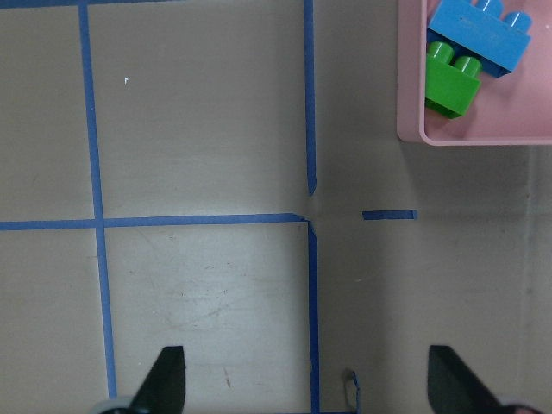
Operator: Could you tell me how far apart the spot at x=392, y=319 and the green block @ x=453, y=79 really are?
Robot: about 0.266 m
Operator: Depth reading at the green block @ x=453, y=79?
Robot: about 0.394 m
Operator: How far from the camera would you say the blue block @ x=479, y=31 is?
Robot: about 0.388 m
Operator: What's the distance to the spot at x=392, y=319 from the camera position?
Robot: about 0.459 m
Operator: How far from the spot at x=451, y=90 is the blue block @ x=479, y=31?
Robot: about 0.061 m
